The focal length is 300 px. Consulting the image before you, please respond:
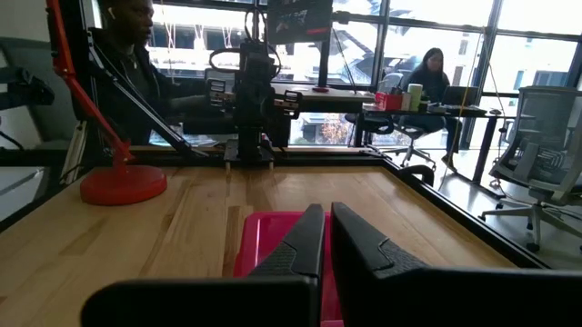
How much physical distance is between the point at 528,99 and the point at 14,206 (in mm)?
2729

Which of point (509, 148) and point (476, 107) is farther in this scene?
point (476, 107)

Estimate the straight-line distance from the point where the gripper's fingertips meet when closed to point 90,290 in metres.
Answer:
0.34

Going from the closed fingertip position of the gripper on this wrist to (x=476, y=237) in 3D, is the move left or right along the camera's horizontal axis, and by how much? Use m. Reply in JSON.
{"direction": "right", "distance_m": 0.286}

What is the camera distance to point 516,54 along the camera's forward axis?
10.648ft

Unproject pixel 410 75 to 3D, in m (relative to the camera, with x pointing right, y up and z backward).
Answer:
(1.108, 0.860, -2.831)

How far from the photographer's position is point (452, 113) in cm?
261.8

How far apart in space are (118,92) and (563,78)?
14.792ft

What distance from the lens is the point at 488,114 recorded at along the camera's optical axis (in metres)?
2.70

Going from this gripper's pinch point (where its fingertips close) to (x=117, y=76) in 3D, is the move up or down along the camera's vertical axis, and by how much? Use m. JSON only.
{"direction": "up", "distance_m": 0.219}

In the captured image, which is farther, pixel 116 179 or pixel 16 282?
pixel 116 179

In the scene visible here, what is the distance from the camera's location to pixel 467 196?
9.158 feet

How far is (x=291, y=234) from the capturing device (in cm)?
7.6

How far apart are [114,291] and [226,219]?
47.4 cm

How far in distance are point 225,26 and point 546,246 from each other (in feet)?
10.33

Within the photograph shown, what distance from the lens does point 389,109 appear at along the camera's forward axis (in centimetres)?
252.5

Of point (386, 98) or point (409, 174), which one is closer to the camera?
point (409, 174)

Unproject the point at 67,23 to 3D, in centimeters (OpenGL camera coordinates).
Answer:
(-44.9, 27.9, -57.3)

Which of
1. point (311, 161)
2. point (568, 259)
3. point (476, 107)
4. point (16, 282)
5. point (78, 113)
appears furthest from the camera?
point (476, 107)

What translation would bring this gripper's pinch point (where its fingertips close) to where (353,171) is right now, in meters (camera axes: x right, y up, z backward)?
(0.138, 0.002, -0.654)

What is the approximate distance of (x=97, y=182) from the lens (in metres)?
0.55

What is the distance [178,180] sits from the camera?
0.64 m

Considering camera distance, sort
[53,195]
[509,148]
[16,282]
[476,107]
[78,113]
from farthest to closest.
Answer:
[476,107] → [509,148] → [78,113] → [53,195] → [16,282]

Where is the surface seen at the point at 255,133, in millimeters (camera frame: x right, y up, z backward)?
(-100, 80, -741)

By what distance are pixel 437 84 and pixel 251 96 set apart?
9.072 feet

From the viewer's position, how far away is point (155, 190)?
562mm

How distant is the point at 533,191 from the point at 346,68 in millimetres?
1871
